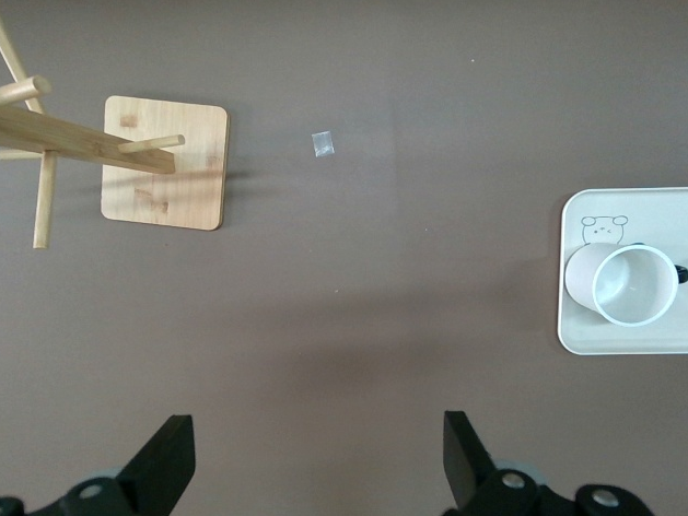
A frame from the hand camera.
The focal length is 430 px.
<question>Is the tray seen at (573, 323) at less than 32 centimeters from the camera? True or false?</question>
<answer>False.</answer>
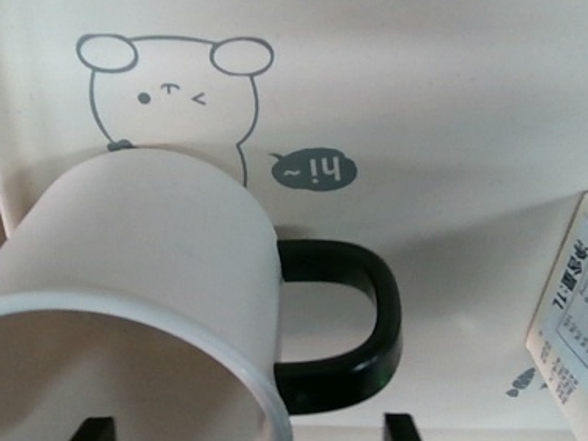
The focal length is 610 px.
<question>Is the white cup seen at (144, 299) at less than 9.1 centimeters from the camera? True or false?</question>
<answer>False.</answer>
